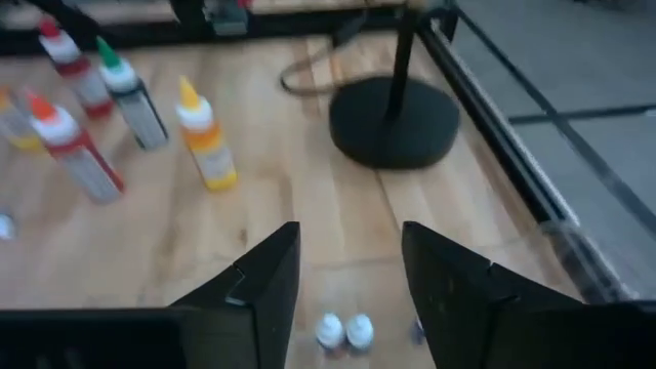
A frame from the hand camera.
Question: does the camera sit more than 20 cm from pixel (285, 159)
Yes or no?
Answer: Yes.

